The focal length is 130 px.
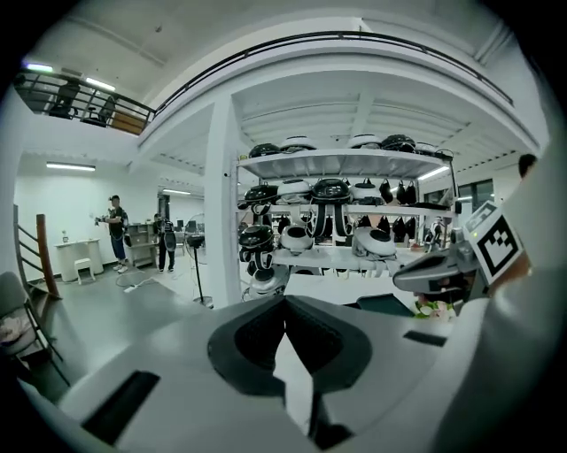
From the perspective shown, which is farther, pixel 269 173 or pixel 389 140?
pixel 269 173

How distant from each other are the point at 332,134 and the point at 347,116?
1.601 ft

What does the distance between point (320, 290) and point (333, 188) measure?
0.664 meters

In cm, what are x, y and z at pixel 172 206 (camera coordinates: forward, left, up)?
(424.9, 422.1, 82.7)

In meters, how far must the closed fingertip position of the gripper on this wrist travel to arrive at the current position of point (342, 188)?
0.942

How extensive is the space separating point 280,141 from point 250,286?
2508mm

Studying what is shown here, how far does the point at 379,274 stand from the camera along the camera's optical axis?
2.681ft

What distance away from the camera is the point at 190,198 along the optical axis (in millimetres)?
4853

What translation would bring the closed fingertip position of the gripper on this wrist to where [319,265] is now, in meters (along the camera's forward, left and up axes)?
(0.892, -0.277, -0.242)

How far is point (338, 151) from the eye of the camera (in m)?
0.867

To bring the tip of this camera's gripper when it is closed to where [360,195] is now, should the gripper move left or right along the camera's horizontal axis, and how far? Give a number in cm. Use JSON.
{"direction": "right", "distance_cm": 59.3}

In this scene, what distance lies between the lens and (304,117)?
165.0 cm

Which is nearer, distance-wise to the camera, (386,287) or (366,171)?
(386,287)

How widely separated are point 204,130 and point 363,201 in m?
2.403

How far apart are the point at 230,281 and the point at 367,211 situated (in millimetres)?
1304

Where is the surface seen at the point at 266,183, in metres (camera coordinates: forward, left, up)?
(1.688, 0.215, 0.582)

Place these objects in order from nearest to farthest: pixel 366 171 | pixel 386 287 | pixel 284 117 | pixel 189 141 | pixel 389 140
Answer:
pixel 386 287
pixel 389 140
pixel 366 171
pixel 284 117
pixel 189 141

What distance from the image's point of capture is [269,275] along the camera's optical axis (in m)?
1.183

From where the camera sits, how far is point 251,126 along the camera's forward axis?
6.078 feet

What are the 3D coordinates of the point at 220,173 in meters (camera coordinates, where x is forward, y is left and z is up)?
(1.037, 0.533, 0.464)

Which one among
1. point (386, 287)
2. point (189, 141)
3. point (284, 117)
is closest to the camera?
point (386, 287)

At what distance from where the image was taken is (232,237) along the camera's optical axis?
3.852ft

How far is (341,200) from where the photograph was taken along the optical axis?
0.875 m

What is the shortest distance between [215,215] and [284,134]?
1.950 metres

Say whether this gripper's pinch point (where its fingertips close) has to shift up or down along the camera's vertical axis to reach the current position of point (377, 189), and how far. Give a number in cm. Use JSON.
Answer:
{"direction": "up", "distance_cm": 37.1}

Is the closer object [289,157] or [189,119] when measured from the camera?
[289,157]

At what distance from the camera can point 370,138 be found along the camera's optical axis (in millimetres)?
817
